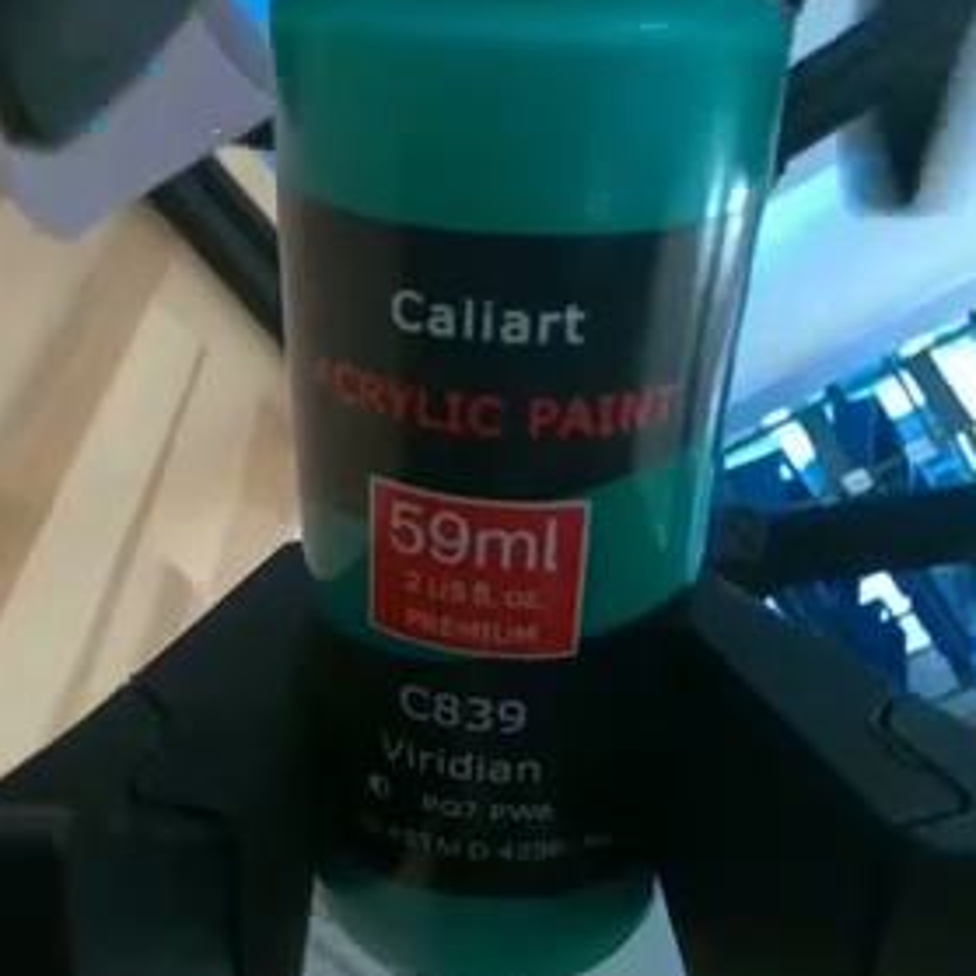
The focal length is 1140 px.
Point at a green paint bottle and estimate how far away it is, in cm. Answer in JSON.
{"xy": [533, 71], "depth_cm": 6.7}
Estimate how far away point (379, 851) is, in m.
0.087
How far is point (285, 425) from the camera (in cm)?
66.3
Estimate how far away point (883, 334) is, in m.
4.068
